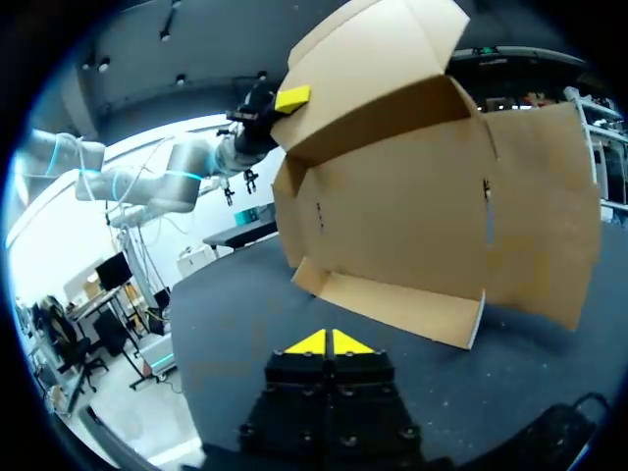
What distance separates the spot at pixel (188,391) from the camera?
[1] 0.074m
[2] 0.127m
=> [2]
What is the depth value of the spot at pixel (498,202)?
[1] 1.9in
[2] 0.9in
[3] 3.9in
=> [3]
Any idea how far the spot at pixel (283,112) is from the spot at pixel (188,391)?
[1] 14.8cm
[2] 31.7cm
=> [2]
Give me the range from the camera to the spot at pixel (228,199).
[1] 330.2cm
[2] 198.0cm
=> [2]
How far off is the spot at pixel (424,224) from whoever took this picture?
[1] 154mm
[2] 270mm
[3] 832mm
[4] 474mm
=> [1]
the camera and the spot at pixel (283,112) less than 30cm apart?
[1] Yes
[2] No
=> [1]
